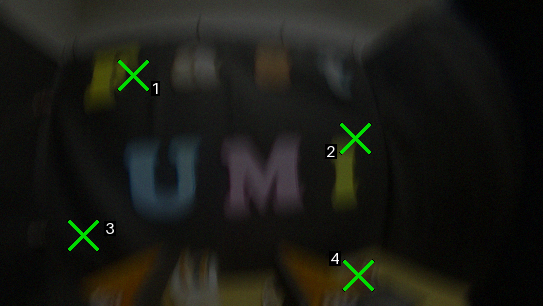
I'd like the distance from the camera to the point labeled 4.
60.0 cm
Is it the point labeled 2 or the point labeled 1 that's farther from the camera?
The point labeled 2
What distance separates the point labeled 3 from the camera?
51.5 cm
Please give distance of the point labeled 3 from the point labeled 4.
109.6 cm
